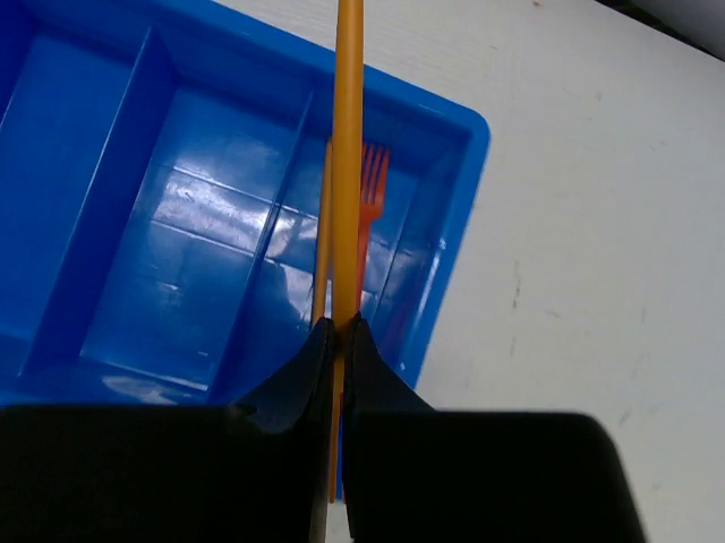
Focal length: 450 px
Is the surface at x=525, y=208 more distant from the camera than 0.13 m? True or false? true
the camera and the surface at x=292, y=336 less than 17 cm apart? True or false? false
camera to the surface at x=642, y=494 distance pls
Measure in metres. 0.343 m
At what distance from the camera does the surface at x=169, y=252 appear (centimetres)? 27.6 cm
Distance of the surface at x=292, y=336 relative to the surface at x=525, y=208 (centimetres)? 19.1 cm
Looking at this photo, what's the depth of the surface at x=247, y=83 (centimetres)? 25.4 cm
